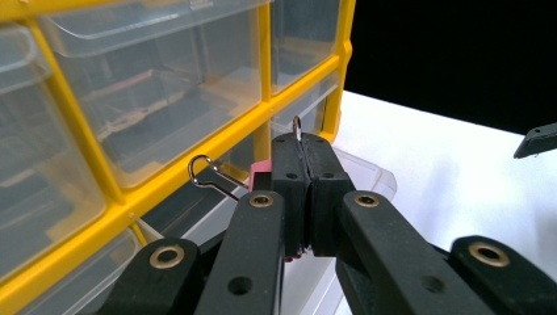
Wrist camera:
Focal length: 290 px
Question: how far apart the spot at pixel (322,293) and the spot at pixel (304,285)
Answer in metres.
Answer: 0.015

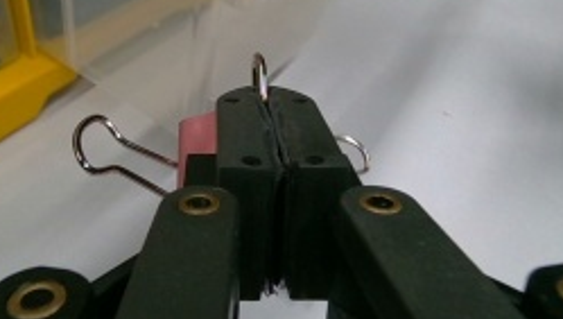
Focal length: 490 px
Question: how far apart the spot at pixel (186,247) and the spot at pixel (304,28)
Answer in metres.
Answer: 0.205

